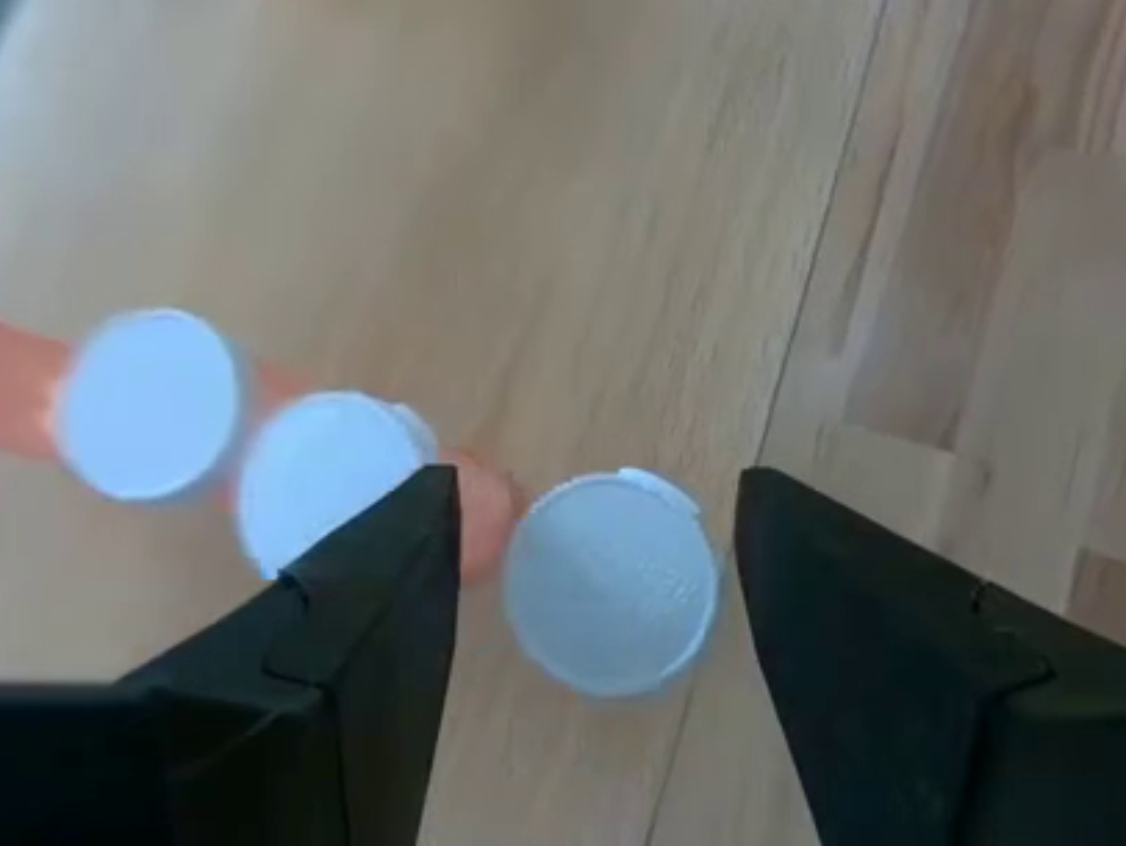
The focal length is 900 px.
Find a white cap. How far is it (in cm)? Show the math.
Pixel: (611, 567)
Edges: (610, 472), (610, 694)
Span in the image = 694 - 472 = 222 px
Actual span ≈ 2.6 cm
Depth = focal length × actual span / span in the image = 900 × 2.6 / 222 = 10.5 cm
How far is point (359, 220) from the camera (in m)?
0.191
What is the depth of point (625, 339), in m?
0.177
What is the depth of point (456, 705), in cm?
16.6
